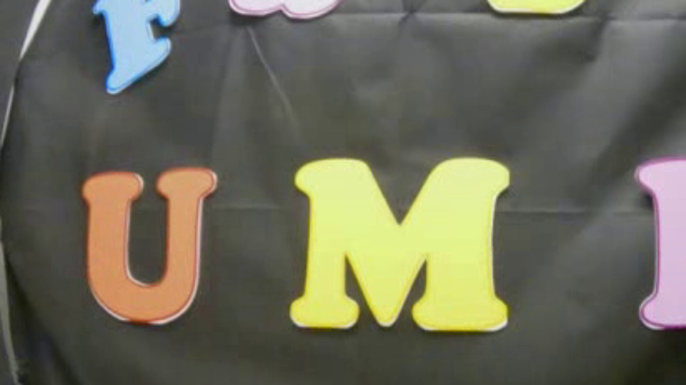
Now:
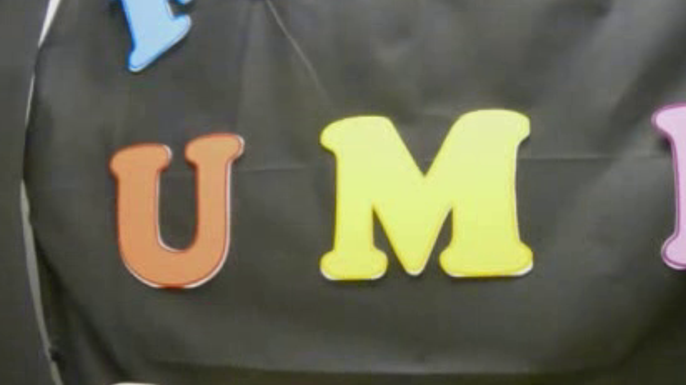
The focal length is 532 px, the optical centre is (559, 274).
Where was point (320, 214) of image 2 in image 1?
[292, 258]
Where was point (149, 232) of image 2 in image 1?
[118, 263]
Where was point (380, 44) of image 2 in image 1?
[361, 82]
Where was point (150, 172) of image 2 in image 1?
[122, 201]
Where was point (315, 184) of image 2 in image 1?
[288, 226]
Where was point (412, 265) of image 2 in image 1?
[384, 316]
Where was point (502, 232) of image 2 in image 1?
[477, 286]
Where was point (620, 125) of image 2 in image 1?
[602, 179]
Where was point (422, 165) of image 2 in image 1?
[397, 213]
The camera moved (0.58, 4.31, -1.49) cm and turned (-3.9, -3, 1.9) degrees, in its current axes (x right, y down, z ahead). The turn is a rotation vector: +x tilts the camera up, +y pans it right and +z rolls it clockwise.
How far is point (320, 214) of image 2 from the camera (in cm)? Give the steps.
In image 1: (292, 258)
Lens distortion: too large to triangulate
Depth by eye ≈ 79.3 cm
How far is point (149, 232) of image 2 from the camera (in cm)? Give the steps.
In image 1: (118, 263)
Lens distortion: too large to triangulate
Depth by eye ≈ 72.6 cm
